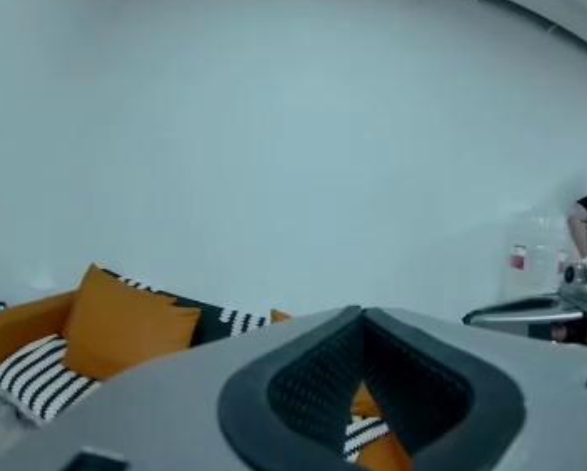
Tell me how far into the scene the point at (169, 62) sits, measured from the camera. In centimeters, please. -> 127.2 cm
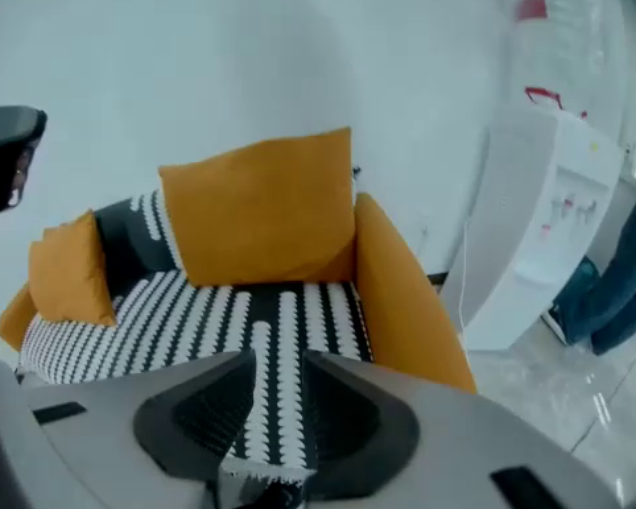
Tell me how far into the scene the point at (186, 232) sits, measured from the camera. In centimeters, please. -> 50.0 cm
